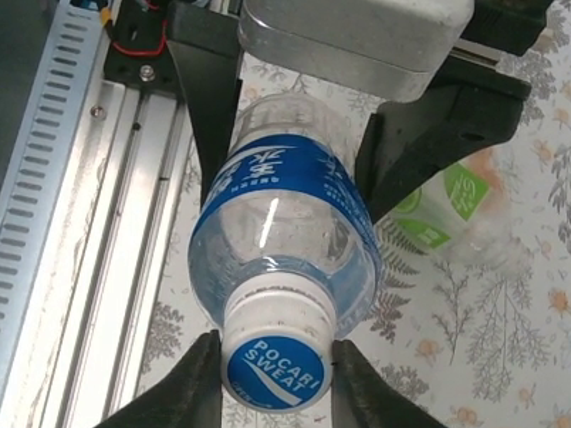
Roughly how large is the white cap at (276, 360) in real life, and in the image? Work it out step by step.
Actual size ≈ 3.5 cm
Edges: (272, 411), (283, 274)
Size in the image = √((283 − 272)² + (411 − 274)²) = 137 px
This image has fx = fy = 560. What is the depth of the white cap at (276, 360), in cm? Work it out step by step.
Distance = focal length × actual size / size in the image = 560 × 3.5 / 137 = 14.3 cm
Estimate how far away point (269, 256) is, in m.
0.157
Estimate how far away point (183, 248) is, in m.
0.436
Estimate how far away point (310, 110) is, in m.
0.224
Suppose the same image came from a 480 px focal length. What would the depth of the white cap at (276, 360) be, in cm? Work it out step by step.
Distance = focal length × actual size / size in the image = 480 × 3.5 / 137 = 12.3 cm
